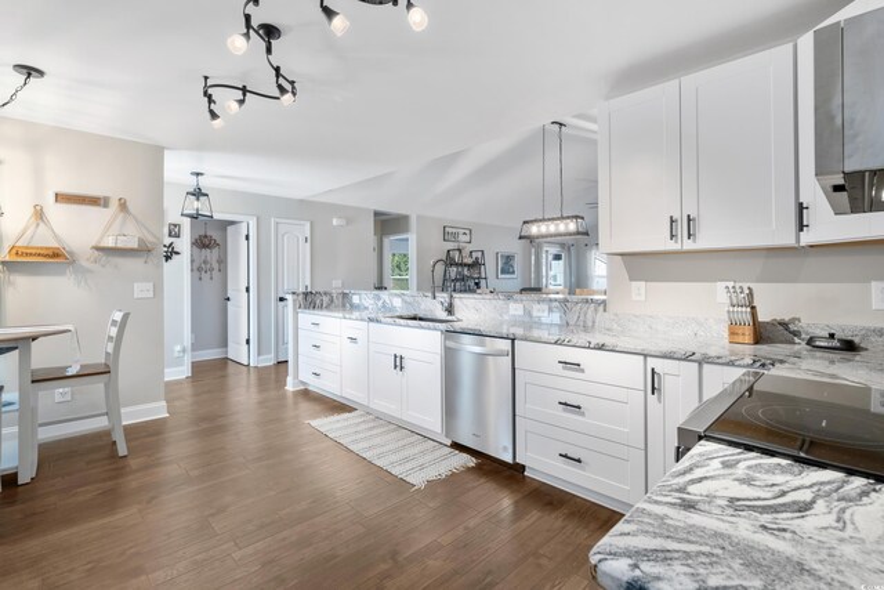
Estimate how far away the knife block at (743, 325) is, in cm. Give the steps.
Edges: (743, 306), (743, 344)
True size ≈ 18.5 cm
Size in the image = 344 - 306 = 38 px
Focal length ≈ 430 px
Depth = focal length * true size / size in the image = 430 * 18.5 / 38 = 209.3 cm
